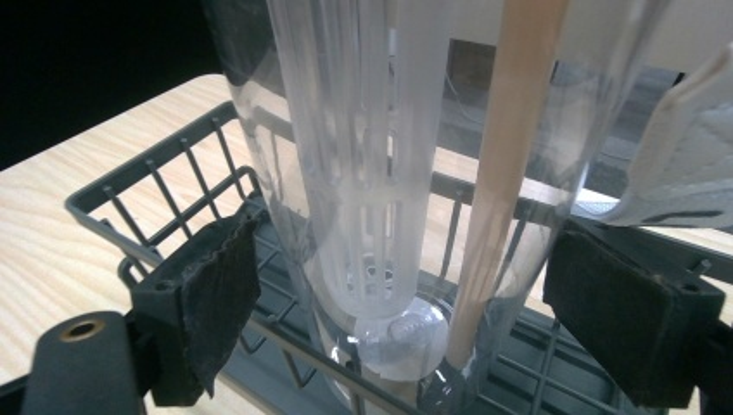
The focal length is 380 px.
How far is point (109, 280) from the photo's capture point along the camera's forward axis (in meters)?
0.24

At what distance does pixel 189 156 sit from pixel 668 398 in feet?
0.62

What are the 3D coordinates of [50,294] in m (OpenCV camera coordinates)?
(-0.199, 0.055, 0.236)

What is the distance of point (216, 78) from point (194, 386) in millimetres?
449

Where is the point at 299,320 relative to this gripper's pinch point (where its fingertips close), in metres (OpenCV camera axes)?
(-0.041, 0.048, 0.075)

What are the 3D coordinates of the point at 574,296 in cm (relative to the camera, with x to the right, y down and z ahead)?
(4.6, 1.9, 8.2)

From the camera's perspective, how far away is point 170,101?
41.2cm

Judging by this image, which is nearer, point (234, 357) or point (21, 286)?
point (234, 357)

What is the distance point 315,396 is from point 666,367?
5.61 inches

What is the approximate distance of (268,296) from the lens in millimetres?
197

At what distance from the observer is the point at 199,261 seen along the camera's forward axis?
0.07 m

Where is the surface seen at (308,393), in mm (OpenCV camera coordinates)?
(-26, 85, 172)

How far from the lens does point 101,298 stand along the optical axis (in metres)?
0.23

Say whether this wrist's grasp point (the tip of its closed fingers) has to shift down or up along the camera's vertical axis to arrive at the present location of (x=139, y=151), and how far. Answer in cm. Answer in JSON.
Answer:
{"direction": "up", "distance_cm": 6.1}

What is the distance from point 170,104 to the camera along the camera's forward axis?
0.41m

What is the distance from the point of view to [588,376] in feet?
0.50

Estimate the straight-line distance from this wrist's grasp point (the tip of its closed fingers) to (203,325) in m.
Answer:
0.06

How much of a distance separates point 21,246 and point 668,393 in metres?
0.36

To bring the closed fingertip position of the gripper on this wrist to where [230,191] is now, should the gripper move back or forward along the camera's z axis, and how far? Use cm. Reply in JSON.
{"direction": "forward", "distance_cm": 18.9}

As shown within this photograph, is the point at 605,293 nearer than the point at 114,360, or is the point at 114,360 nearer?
the point at 114,360

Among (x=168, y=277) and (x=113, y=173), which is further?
(x=113, y=173)

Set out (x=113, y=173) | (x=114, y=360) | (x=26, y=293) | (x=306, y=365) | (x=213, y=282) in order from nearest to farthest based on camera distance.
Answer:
1. (x=114, y=360)
2. (x=213, y=282)
3. (x=113, y=173)
4. (x=306, y=365)
5. (x=26, y=293)

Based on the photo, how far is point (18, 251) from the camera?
0.26 m

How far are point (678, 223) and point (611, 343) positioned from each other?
0.086ft

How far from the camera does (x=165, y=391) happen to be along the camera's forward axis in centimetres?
6.8

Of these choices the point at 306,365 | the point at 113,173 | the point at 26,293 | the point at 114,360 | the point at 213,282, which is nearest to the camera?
the point at 114,360
